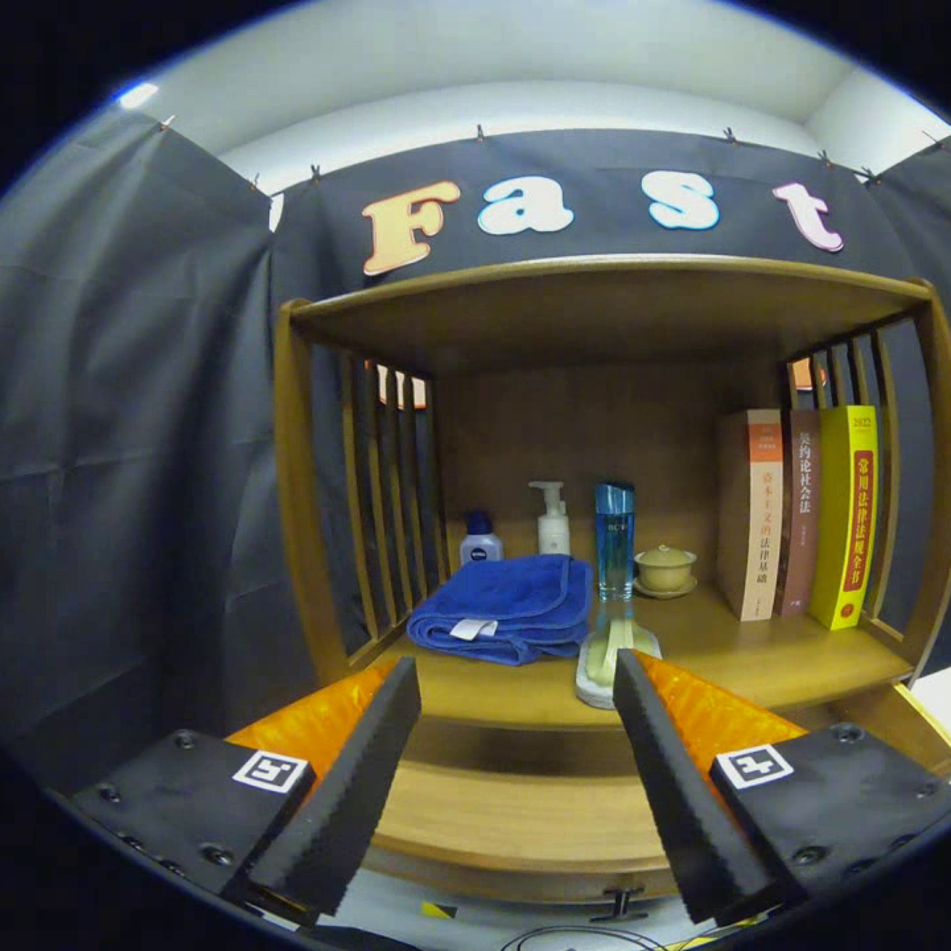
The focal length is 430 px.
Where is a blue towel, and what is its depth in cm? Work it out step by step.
Location: (527, 592)
Edges: (415, 610), (588, 610)
Apparent size = 588 - 415 = 173 px
Actual size ≈ 18.5 cm
Distance = focal length * actual size / apparent size = 430 * 18.5 / 173 = 46.0 cm
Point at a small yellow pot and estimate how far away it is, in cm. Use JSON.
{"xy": [662, 563], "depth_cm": 54.7}
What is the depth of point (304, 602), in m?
0.328
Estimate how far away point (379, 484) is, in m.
0.477
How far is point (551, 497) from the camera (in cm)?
61.5
